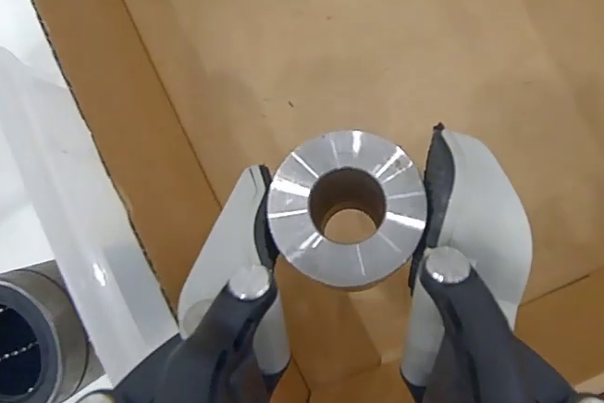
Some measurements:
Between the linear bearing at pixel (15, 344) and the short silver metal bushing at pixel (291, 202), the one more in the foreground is the short silver metal bushing.
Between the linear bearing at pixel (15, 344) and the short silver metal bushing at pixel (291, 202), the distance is one hundred thirty-nine millimetres.
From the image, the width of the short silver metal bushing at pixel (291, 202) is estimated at thirty-eight millimetres.
